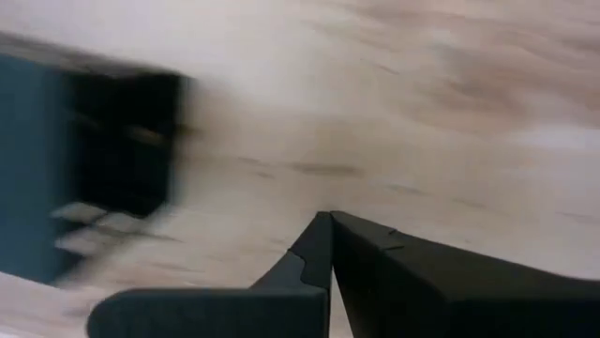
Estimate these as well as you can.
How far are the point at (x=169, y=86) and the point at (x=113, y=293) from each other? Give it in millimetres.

94 mm

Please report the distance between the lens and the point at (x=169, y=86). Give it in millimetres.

100 mm

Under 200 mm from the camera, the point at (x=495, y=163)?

yes

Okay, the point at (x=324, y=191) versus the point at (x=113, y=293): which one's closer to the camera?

the point at (x=324, y=191)

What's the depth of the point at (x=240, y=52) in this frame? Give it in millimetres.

98 mm

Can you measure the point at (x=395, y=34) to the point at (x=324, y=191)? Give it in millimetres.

54 mm

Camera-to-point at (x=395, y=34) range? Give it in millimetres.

91 mm

